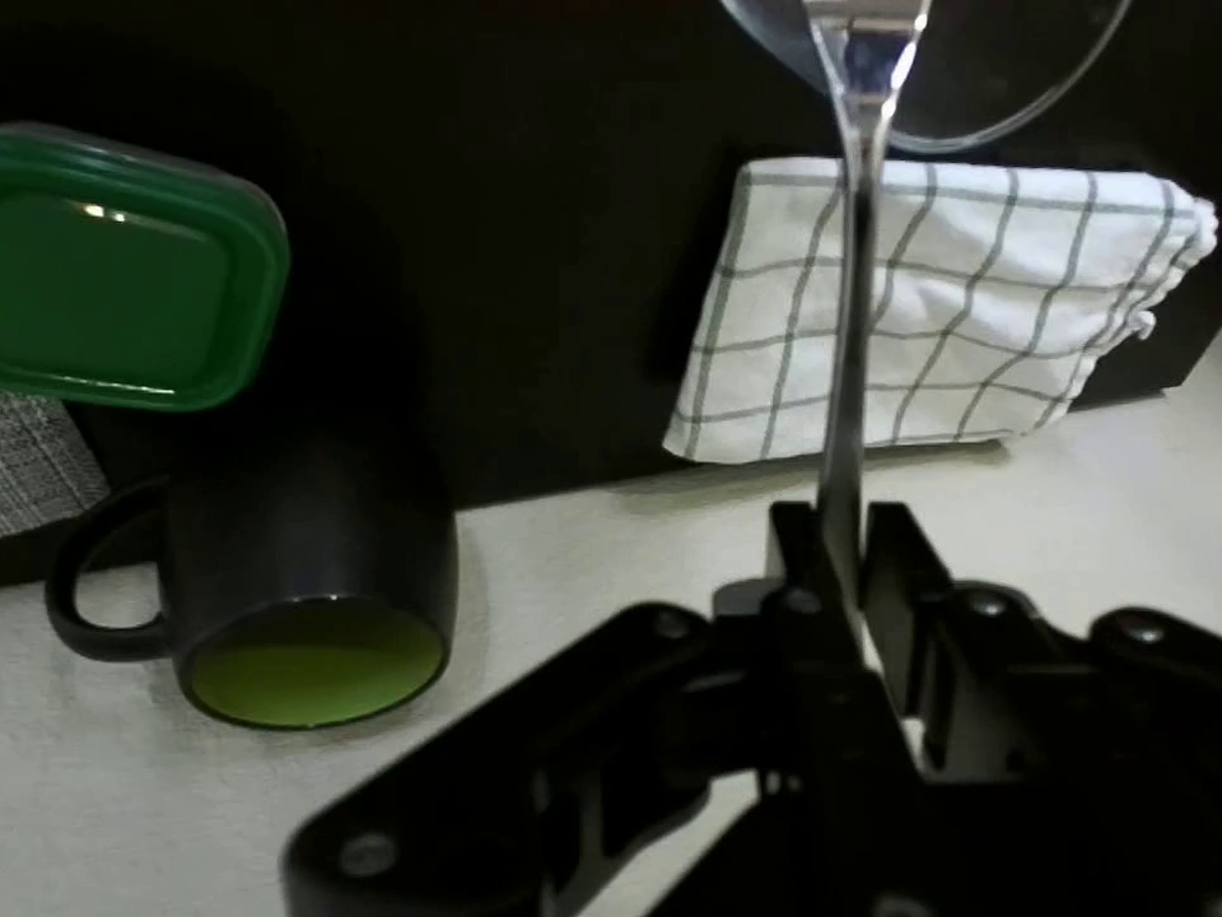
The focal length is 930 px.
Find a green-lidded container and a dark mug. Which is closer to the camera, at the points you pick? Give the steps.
Green-lidded container: pixel (103, 250), depth ≈ 26.3 cm
Dark mug: pixel (307, 558), depth ≈ 30.2 cm
Comparison: 26.3 < 30.2
Closer to the camera: green-lidded container
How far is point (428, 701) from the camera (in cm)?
39.2
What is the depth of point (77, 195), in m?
0.25
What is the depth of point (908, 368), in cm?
43.5
